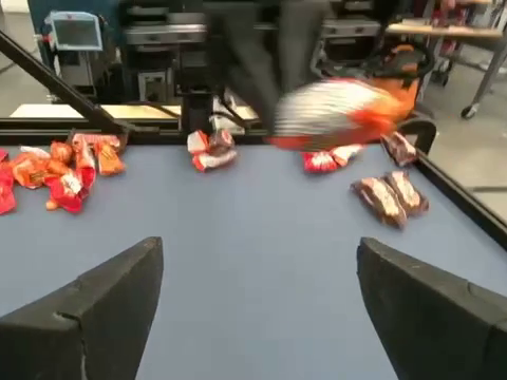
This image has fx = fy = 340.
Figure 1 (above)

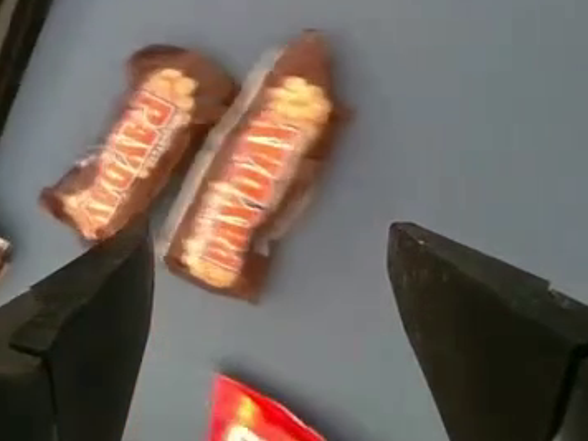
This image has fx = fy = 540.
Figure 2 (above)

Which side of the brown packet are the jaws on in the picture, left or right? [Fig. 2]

Right.

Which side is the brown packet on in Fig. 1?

Right.

